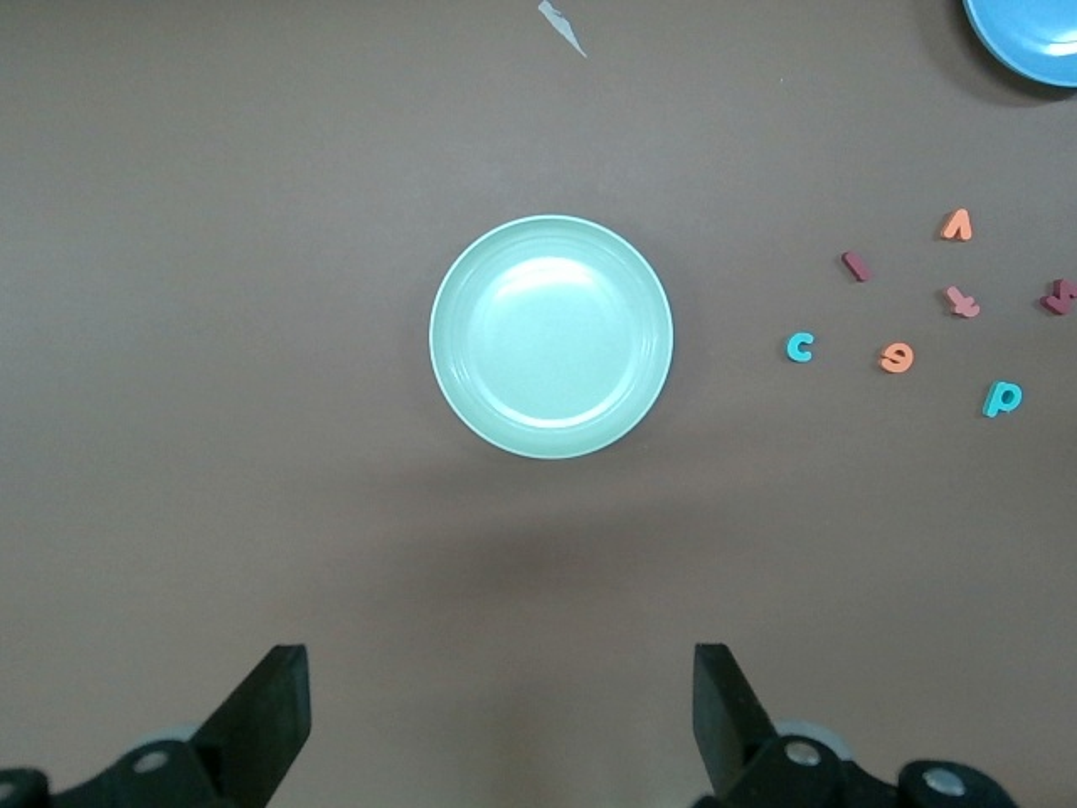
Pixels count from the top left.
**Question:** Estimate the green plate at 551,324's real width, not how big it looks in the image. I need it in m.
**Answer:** My estimate is 0.197 m.

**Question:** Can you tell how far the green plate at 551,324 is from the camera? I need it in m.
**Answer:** It's 0.548 m away.

